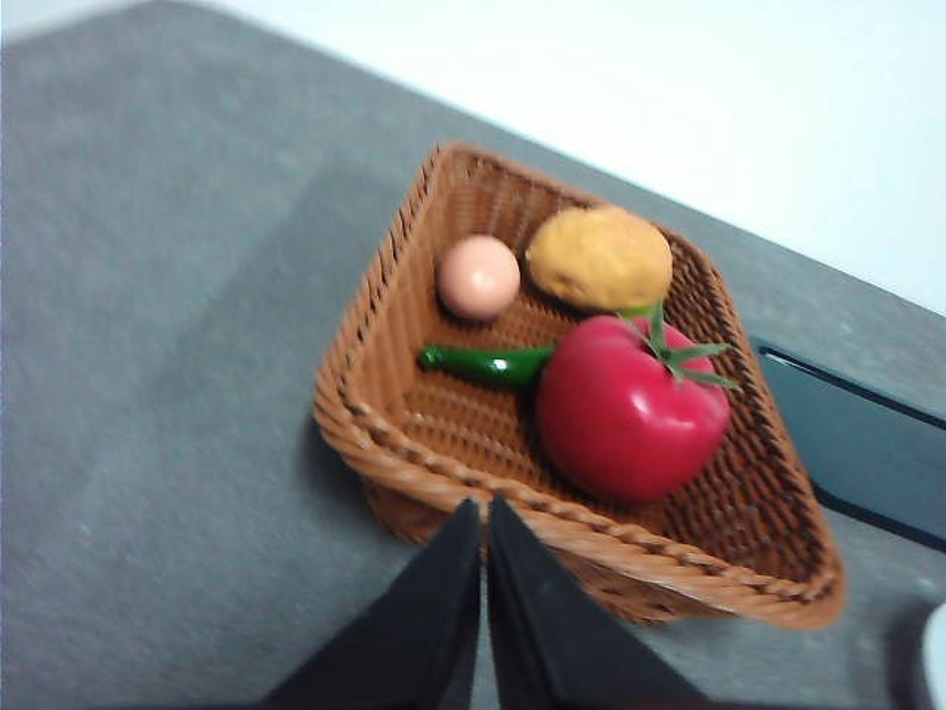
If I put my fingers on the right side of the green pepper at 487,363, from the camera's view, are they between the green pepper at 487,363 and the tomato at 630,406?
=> Yes
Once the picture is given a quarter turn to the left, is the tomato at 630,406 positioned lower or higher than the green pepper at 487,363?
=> Higher
